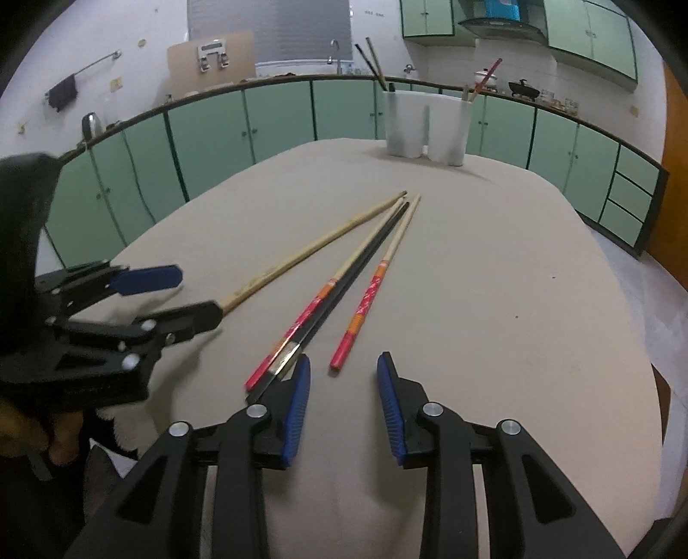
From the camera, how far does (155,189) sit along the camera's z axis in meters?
1.071

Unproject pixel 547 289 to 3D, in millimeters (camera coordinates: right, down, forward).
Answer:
(162, -3, 165)

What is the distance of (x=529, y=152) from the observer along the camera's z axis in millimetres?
1521

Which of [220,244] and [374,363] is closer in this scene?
[374,363]

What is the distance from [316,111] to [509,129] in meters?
1.567

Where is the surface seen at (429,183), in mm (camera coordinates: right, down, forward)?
(115, -146, 320)

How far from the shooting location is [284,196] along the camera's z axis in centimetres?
30.4

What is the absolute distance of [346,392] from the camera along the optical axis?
0.400 ft

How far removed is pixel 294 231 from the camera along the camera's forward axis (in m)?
0.236

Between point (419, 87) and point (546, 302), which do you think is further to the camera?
point (419, 87)

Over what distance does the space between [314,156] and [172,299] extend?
38.6 cm

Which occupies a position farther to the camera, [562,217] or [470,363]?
[562,217]

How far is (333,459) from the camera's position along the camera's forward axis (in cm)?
9.8

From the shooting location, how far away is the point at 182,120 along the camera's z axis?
37.89 inches

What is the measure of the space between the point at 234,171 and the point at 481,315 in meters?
1.564

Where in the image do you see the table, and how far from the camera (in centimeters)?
[494, 292], 16.6 centimeters

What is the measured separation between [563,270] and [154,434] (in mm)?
331

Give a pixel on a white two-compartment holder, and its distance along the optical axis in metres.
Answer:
(406, 125), 0.380 metres

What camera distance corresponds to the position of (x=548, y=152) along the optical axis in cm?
137.4
